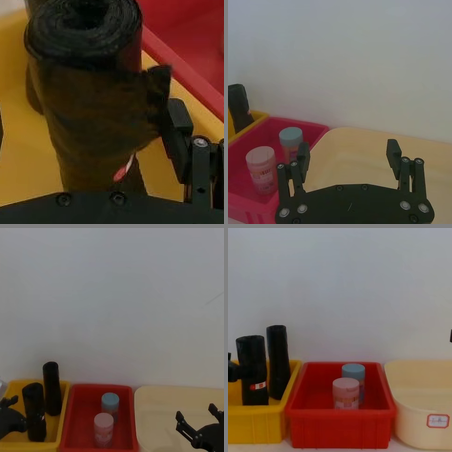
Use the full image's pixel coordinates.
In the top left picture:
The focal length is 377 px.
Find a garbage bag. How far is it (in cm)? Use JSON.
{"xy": [88, 87], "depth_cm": 13.6}
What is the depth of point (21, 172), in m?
0.285
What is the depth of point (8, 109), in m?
0.327
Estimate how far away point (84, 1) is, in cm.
14.7
